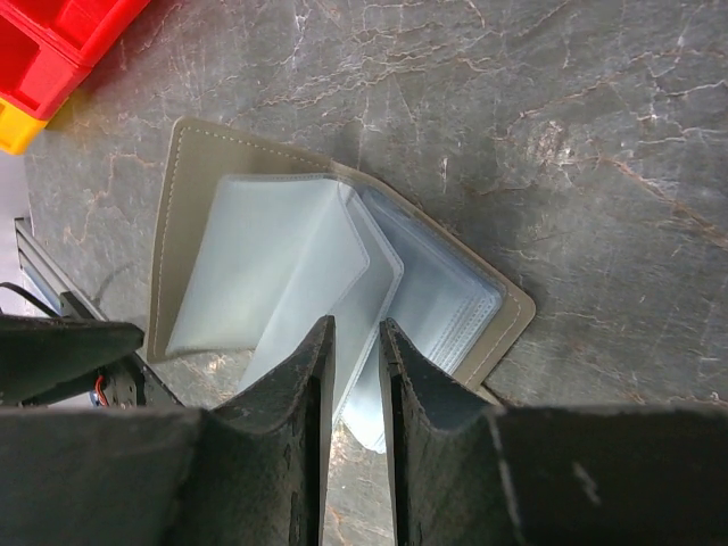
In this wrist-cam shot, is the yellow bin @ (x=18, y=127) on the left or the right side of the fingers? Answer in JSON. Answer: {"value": "left"}
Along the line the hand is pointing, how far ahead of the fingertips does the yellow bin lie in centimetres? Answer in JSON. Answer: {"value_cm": 27.8}
